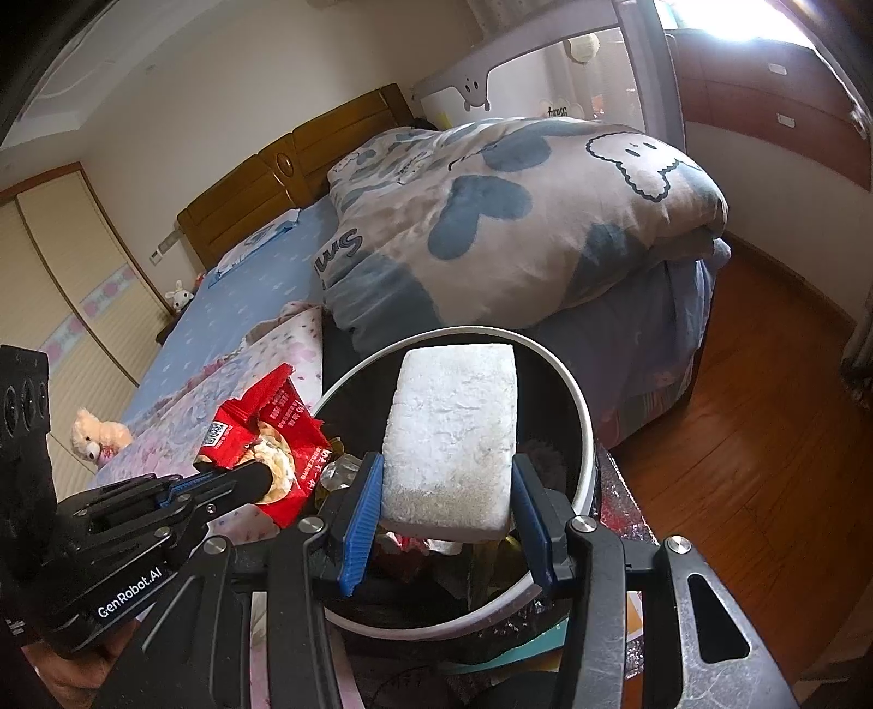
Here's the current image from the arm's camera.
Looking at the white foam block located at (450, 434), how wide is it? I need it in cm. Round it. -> ~5 centimetres.
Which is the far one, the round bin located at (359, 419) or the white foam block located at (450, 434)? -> The round bin.
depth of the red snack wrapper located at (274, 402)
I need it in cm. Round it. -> ~16 centimetres.
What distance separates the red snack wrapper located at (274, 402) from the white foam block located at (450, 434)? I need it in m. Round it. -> ~0.10 metres.
